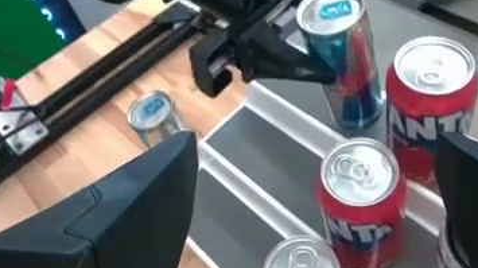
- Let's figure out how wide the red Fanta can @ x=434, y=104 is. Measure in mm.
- Something like 59 mm.
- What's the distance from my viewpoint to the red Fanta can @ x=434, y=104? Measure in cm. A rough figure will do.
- Maybe 30 cm.
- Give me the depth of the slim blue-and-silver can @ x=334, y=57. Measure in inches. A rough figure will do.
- The slim blue-and-silver can @ x=334, y=57 sits about 13 in away.
